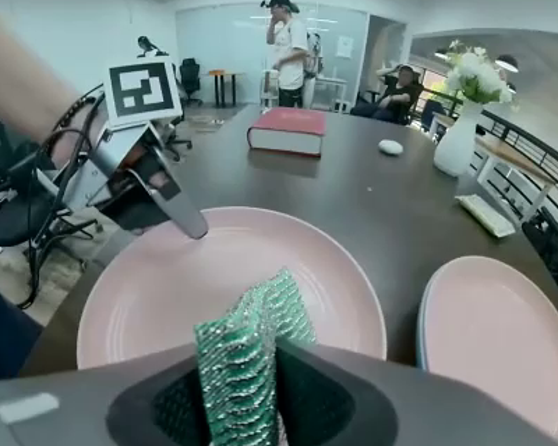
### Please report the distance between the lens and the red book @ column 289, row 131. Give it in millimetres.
443 millimetres

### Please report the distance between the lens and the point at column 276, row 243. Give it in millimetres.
226 millimetres

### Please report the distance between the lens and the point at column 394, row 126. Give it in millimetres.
824 millimetres

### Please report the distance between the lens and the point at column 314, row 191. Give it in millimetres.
347 millimetres

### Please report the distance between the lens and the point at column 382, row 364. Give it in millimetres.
67 millimetres

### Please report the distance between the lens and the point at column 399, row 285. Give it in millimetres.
217 millimetres

